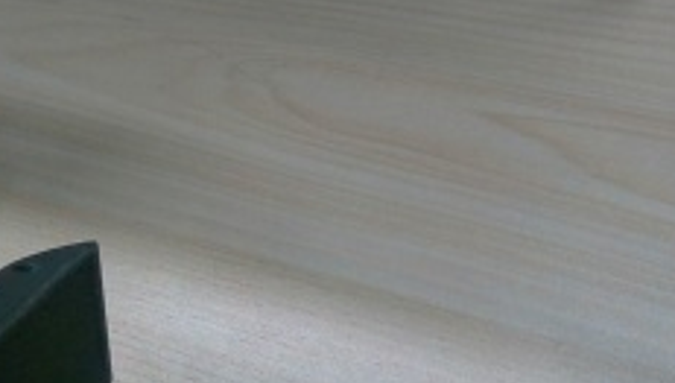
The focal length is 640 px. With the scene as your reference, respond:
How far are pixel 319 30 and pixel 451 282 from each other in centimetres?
15.9

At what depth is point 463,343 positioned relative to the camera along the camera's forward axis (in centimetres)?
18.7

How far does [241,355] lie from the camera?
188 millimetres

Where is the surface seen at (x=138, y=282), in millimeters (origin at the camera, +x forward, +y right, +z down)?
(210, -66, 30)

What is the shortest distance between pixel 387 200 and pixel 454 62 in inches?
3.54

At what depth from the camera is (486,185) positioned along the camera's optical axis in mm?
233

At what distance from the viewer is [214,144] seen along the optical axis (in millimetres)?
257

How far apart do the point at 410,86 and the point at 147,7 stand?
0.498 ft

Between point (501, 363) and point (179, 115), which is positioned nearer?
point (501, 363)

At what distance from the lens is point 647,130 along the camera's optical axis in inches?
9.78

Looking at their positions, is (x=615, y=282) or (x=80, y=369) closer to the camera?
(x=80, y=369)

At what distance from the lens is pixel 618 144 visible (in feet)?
0.798

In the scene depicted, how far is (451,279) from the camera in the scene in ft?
0.669

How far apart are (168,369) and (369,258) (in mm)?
73

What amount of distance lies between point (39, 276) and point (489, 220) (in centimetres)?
16.8

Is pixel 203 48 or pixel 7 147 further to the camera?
pixel 203 48

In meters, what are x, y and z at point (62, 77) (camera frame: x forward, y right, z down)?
(0.297, -0.127, -0.052)

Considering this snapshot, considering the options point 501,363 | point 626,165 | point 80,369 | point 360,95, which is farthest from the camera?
point 360,95

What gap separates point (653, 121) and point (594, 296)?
94mm

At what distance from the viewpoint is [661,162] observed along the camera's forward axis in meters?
0.236

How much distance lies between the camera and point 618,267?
20.3 cm

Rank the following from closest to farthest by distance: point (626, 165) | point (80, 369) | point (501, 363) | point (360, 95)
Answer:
point (80, 369), point (501, 363), point (626, 165), point (360, 95)

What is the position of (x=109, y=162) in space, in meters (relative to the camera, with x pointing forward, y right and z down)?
(0.253, -0.090, -0.011)
